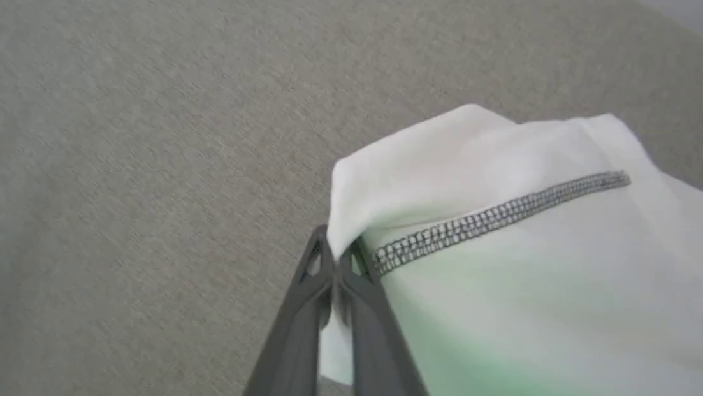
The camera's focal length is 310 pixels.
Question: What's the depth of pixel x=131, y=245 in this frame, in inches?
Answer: Around 6.6 inches.

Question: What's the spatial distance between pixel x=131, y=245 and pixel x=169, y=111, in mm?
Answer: Close to 80 millimetres.

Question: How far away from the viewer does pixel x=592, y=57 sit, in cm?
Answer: Its depth is about 19.3 centimetres.

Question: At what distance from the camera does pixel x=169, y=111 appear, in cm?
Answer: 17.8 centimetres from the camera.

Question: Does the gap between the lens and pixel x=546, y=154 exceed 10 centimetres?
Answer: Yep

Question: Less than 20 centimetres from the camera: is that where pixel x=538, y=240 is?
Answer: Yep

